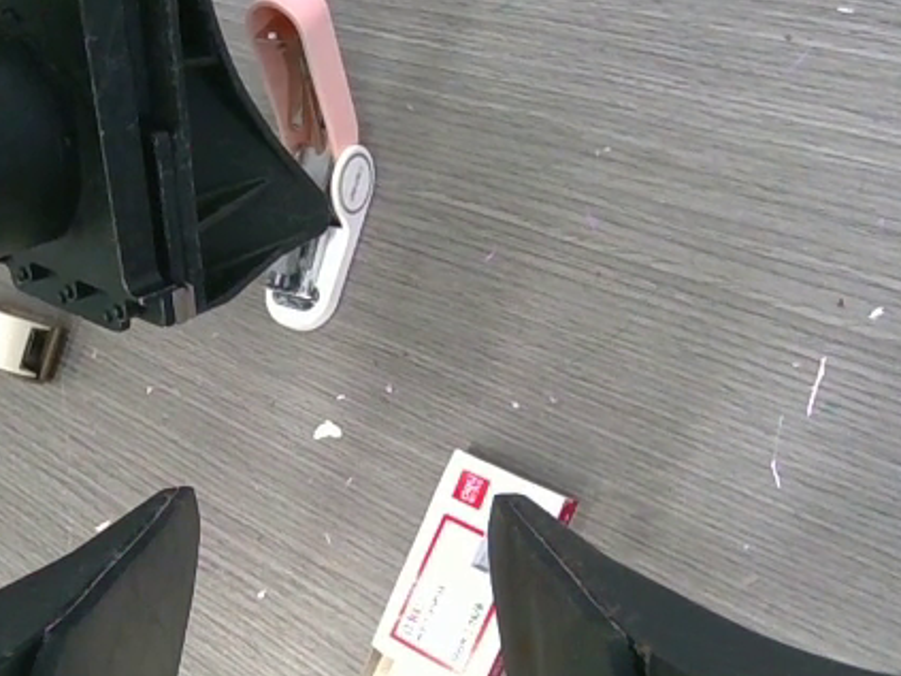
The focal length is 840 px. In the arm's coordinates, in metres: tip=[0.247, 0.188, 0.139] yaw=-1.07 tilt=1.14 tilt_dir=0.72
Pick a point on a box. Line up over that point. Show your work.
Box: pixel (433, 668)
Spot straight below the gripper: (521, 545)
Gap right in the image ≈ -0.026 m
Gap up in the image ≈ -0.037 m
Image right, in the arm's axes = (cos(yaw), sin(yaw)) = (cos(-1.07), sin(-1.07)) = (0.480, -0.877)
Image up, in the arm's axes = (-sin(yaw), cos(yaw)) = (0.877, 0.480)
Move = gap right · image right + gap up · image up = -0.026 · (0.480, -0.877) + (-0.037) · (0.877, 0.480) = (-0.045, 0.005) m
Goal = tip + move = (0.247, 0.188) + (-0.045, 0.005) = (0.202, 0.193) m
Distance to move = √((-0.045)² + 0.005²) = 0.045 m
Lined up before moving (within 0.02 m)? 0.045 ≥ 0.02, so no
